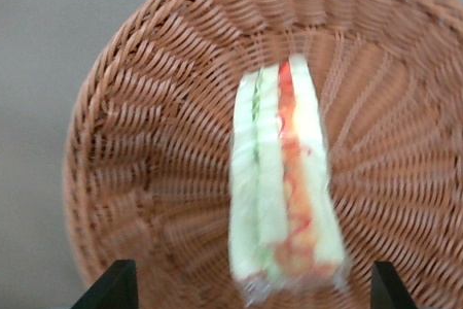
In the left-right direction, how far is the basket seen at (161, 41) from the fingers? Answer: left: 67 millimeters
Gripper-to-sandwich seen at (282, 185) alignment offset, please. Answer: right: 10 millimeters; up: 26 millimeters
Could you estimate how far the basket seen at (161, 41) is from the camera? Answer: 251 millimeters
